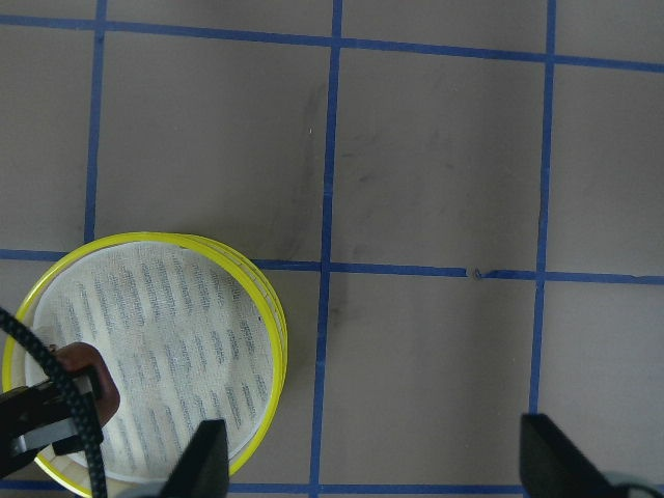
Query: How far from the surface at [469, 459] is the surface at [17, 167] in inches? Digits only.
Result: 22.5
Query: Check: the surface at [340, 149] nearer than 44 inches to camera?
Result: Yes.
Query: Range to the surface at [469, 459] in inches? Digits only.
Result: 20.8
